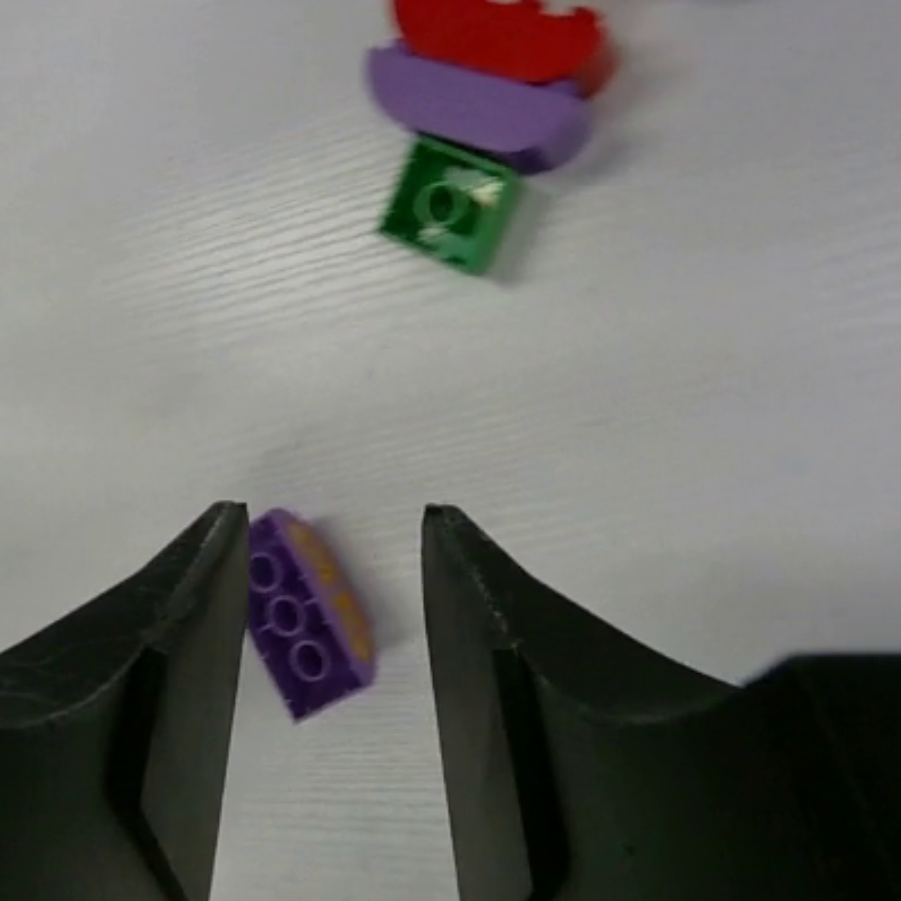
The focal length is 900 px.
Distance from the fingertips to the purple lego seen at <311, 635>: six inches.
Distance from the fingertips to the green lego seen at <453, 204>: six inches.
